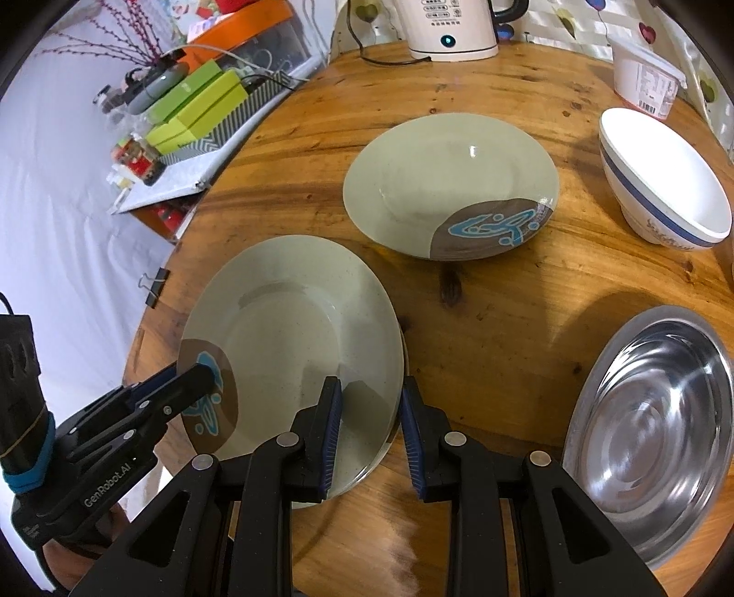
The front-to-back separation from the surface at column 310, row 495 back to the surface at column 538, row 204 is 0.07 m.
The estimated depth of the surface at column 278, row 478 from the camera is 0.06 m.
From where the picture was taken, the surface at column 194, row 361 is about 0.16 m away.
